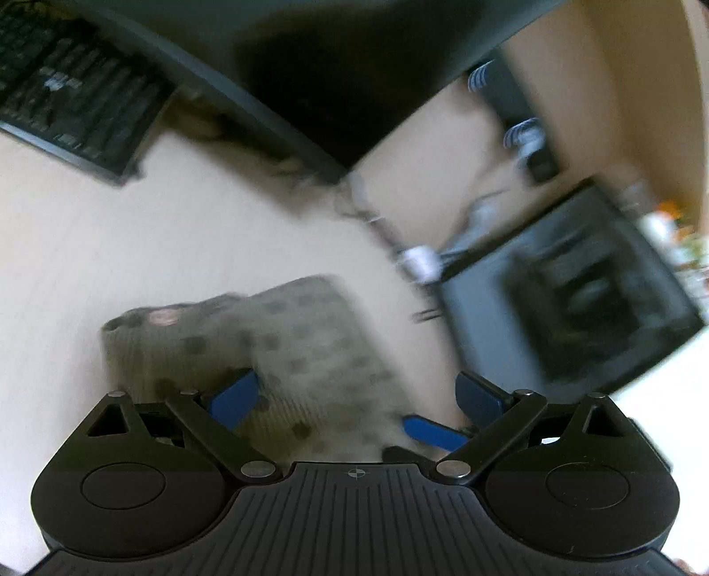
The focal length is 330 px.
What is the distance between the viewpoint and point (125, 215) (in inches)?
7.85

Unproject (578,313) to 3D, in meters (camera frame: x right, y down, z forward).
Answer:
(0.334, 0.025, 0.419)

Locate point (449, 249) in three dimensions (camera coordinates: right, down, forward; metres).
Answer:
(0.186, -0.096, 0.647)

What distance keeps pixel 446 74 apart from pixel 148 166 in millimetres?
281

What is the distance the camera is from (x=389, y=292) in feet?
1.655

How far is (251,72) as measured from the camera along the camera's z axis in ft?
0.700

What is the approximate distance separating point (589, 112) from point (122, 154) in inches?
27.70

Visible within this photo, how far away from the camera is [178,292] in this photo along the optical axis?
212 millimetres

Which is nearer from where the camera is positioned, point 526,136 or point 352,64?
point 352,64

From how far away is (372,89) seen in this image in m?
0.245

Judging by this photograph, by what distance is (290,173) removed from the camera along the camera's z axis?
1.482ft

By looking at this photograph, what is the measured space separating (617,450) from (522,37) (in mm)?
553

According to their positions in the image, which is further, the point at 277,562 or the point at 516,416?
the point at 516,416

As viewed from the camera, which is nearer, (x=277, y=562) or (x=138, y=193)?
(x=277, y=562)

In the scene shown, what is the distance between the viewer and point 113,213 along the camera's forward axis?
0.625 ft

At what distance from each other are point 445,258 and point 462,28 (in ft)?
1.563

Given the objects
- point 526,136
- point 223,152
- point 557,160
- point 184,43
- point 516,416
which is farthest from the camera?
point 557,160

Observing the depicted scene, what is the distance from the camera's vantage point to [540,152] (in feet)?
1.598

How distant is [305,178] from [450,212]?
0.288 m

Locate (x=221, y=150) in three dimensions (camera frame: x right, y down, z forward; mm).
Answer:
(-163, -175, 347)

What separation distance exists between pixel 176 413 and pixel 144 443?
0.055 ft

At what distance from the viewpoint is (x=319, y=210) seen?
1.538 ft

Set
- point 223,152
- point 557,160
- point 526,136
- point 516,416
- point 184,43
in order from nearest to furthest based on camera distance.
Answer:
point 516,416
point 184,43
point 223,152
point 526,136
point 557,160
